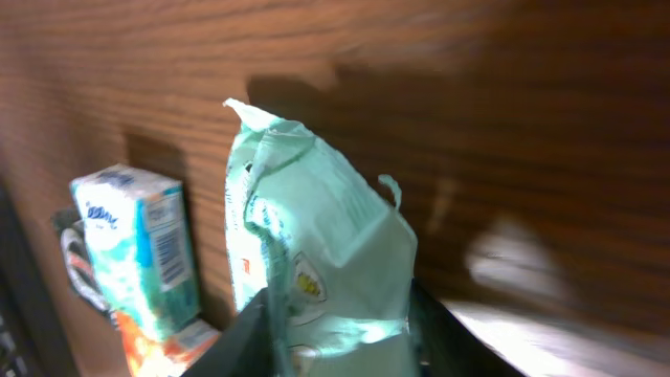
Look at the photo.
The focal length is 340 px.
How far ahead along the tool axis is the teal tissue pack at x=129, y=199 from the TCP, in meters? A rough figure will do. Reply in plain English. Measured along the approach axis, the fingertips are short of the teal tissue pack at x=129, y=199 by 0.05 meters.
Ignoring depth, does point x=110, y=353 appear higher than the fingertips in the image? No.
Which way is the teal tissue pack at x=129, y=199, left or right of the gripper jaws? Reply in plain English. In this image, the teal tissue pack at x=129, y=199 sits on the gripper's left.
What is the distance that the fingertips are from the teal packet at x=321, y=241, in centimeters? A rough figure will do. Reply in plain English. Straight-line range from the fingertips to the teal packet at x=321, y=241: 3 centimeters.
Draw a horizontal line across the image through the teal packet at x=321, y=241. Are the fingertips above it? No.
